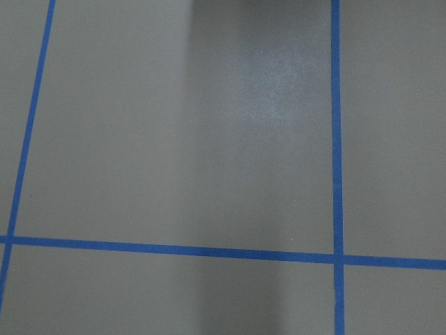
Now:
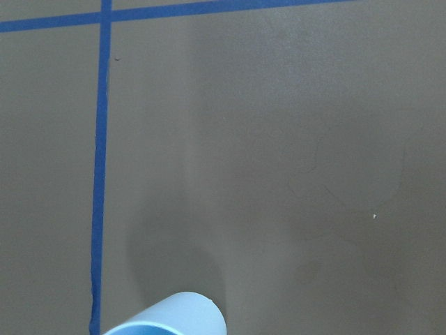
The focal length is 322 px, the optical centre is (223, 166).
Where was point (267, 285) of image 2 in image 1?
out of view
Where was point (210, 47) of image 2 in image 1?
[71, 268]
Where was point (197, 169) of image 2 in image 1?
out of view
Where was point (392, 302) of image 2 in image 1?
out of view
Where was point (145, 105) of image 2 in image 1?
[26, 304]
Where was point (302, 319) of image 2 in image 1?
out of view
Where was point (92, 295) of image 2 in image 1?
out of view
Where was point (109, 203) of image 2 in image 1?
out of view
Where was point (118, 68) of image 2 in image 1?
[12, 275]
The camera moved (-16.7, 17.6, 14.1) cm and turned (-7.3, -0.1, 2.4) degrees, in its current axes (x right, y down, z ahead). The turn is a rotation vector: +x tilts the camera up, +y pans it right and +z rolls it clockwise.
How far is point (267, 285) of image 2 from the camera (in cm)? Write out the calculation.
In image 1: out of view, so can't triangulate
Estimated depth ≈ 23.9 cm
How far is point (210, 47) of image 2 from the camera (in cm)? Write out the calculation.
In image 1: (71, 268)
Lens distortion: small
Without the rotation = (71, 268) rotated by (7.3, 0.1, -2.4) degrees = (80, 230)
Shift in y = 230 − 47 = 183 px
Pixels from centre = 230 − 166 = 64 px
Depth = (focal length × move down − pixels from centre × move ahead) ÷ shift = (322 × 17.6 − 64 × 14.1) ÷ 183 = (5667.2 − 902.4) ÷ 183 = 4764.8 ÷ 183 = 26.0 cm
